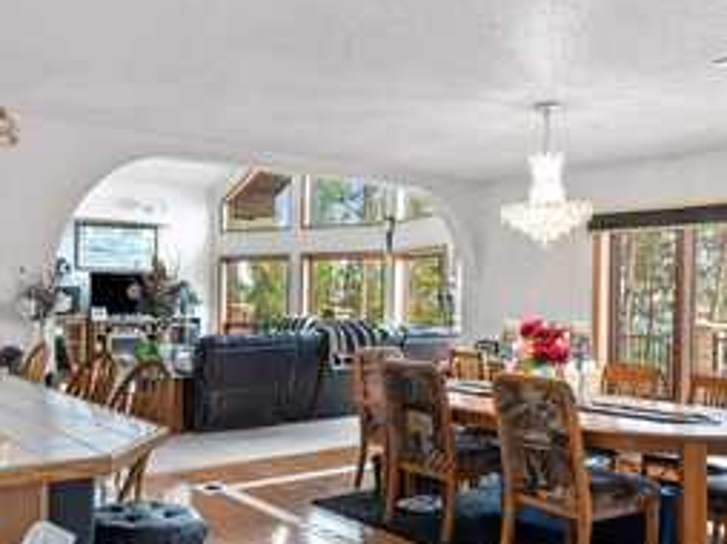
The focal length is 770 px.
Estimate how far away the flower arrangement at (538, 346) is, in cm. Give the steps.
Endpoints: (512, 346), (571, 346)
Real size ~ 30.5 cm
Size in pixels = 571 - 512 = 59 px
Distance = focal length * real size / size in pixels = 770 * 30.5 / 59 = 398.1 cm
